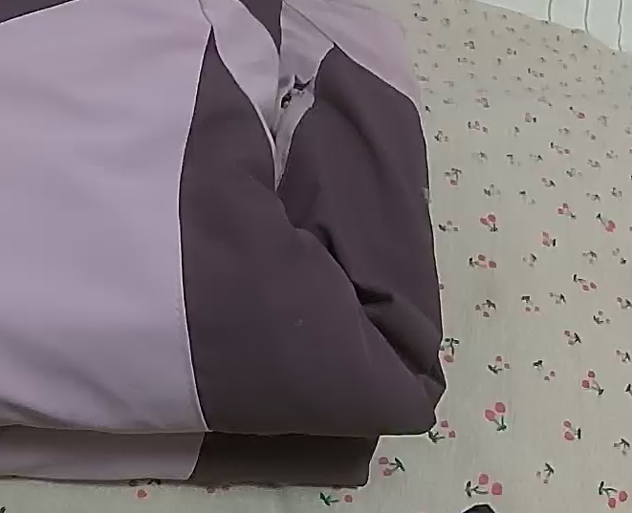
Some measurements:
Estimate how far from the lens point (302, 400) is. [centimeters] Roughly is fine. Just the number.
16

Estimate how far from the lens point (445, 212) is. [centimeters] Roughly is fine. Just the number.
38

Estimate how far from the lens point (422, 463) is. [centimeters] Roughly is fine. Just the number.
25

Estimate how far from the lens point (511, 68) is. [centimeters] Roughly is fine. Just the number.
55

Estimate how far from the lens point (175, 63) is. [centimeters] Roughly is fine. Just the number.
21

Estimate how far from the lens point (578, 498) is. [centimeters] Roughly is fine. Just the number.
25

